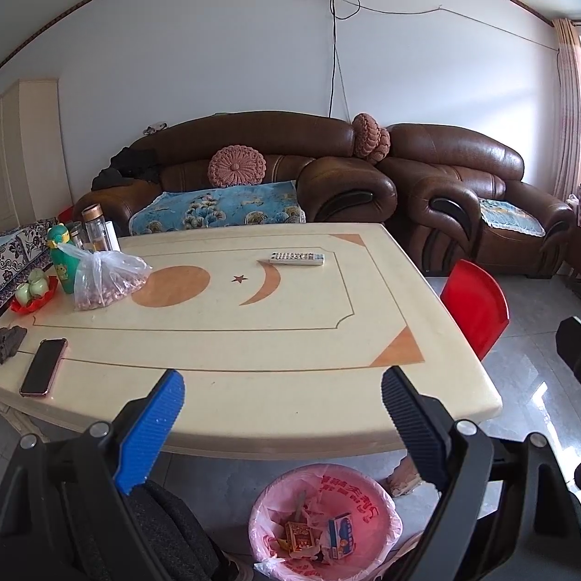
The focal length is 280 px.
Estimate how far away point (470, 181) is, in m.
1.622
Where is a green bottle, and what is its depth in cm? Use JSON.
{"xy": [61, 263], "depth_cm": 59.8}
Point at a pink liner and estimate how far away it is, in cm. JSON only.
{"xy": [325, 524], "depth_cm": 47.8}
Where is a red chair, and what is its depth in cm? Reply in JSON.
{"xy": [477, 307], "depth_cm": 61.8}
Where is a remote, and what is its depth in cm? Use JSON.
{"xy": [297, 257], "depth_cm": 71.7}
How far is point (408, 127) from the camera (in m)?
1.655
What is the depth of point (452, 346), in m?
0.452
